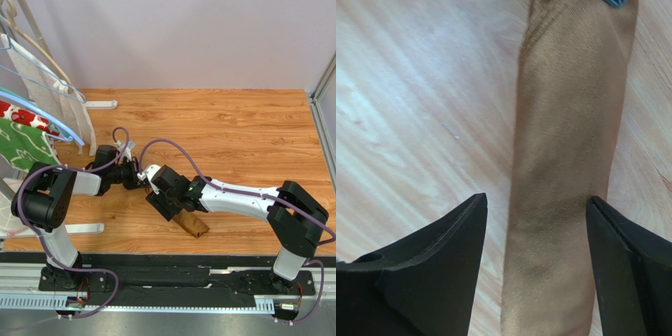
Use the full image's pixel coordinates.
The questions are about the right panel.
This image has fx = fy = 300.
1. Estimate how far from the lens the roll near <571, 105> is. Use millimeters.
approx. 149 mm
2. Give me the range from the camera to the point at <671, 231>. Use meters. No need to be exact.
approx. 0.19 m
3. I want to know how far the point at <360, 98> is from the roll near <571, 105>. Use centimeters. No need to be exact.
approx. 12 cm
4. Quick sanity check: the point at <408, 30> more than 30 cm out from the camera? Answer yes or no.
no
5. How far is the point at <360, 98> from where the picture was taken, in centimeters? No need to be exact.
approx. 18 cm
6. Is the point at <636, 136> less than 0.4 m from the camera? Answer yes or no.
yes
